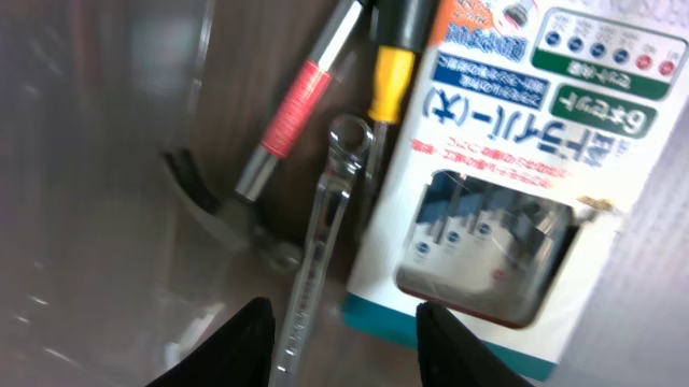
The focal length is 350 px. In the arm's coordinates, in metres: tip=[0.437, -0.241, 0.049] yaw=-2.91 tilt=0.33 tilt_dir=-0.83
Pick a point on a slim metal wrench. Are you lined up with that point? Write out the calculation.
Slim metal wrench: at (350, 132)
Going straight down, the gripper lands at: (356, 280)
Gap right in the image ≈ -0.005 m
Gap up in the image ≈ 0.049 m
Image right, in the arm's axes = (cos(yaw), sin(yaw)) = (cos(-2.91), sin(-2.91)) = (-0.973, -0.230)
Image up, in the arm's axes = (-sin(yaw), cos(yaw)) = (0.230, -0.973)
Move = gap right × image right + gap up × image up = -0.005 × (-0.973, -0.230) + 0.049 × (0.230, -0.973) = (0.016, -0.047) m
Goal = tip + move = (0.437, -0.241) + (0.016, -0.047) = (0.453, -0.288) m
Length of the move = √(0.016² + (-0.047)²) = 0.050 m
Lined up (within 0.02 m)? 0.050 ≥ 0.02, so no
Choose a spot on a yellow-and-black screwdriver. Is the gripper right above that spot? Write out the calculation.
Yellow-and-black screwdriver: at (407, 33)
Going straight down, the gripper lands at: (356, 280)
Gap right in the image ≈ 0.014 m
Gap up in the image ≈ 0.079 m
Image right, in the arm's axes = (cos(yaw), sin(yaw)) = (cos(-2.91), sin(-2.91)) = (-0.973, -0.230)
Image up, in the arm's axes = (-sin(yaw), cos(yaw)) = (0.230, -0.973)
Move = gap right × image right + gap up × image up = 0.014 × (-0.973, -0.230) + 0.079 × (0.230, -0.973) = (0.005, -0.080) m
Goal = tip + move = (0.437, -0.241) + (0.005, -0.080) = (0.442, -0.321) m
Length of the move = √(0.005² + (-0.080)²) = 0.080 m
Lined up (within 0.02 m)? 0.080 ≥ 0.02, so no
